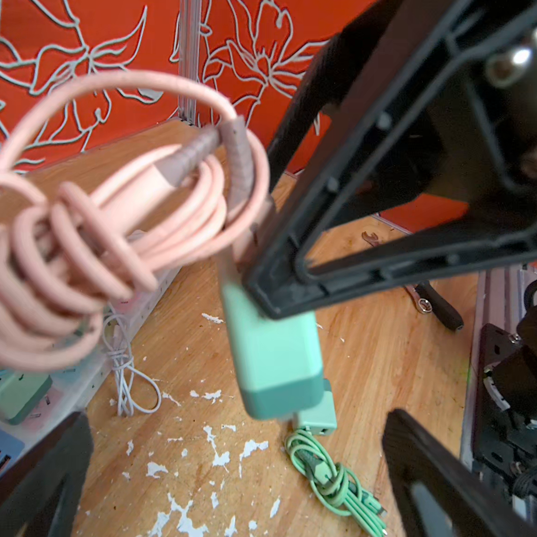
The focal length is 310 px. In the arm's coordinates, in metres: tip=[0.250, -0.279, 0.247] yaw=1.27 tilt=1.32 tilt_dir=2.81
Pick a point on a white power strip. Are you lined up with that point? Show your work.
White power strip: pixel (76, 381)
Where the gripper would land if lowered straight down: below the picture
Gap right in the picture: about -0.124 m
Gap up in the picture: about 0.108 m
Picture right, in the arm's axes = (cos(yaw), sin(yaw)) = (cos(1.27), sin(1.27)) = (0.296, 0.955)
Picture up, in the arm's axes = (-sin(yaw), cos(yaw)) = (-0.955, 0.296)
Move = gap right * picture right + gap up * picture up = -0.124 * (0.296, 0.955) + 0.108 * (-0.955, 0.296) = (-0.140, -0.086) m
Target = tip + move = (0.250, -0.279) + (-0.140, -0.086) = (0.110, -0.365) m
Distance to move = sqrt((-0.140)^2 + (-0.086)^2) = 0.164 m
Lined up (within 0.02 m)? 0.164 >= 0.02, so no
